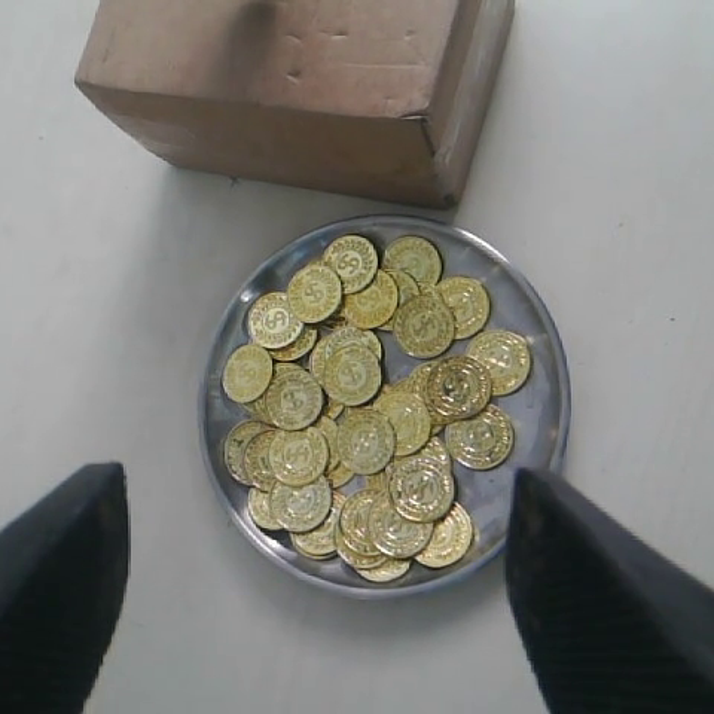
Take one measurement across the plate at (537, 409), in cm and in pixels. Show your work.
Real size ≈ 20.0 cm
Opposite edges: (270, 558), (494, 248)
Size in the image = √((494 − 270)² + (558 − 248)²) = 382 px
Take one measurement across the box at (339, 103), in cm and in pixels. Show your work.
Real size ≈ 21.0 cm
Opposite edges: (94, 103), (487, 103)
Size in the image = 487 − 94 = 393 px
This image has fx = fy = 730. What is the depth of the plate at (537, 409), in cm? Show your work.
Distance = focal length × real size / size in the image = 730 × 20.0 / 382 = 38.2 cm
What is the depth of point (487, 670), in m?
0.35
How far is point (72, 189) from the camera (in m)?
0.51
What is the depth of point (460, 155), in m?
0.38
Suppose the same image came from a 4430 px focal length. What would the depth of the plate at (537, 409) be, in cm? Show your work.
Distance = focal length × real size / size in the image = 4430 × 20.0 / 382 = 231.9 cm
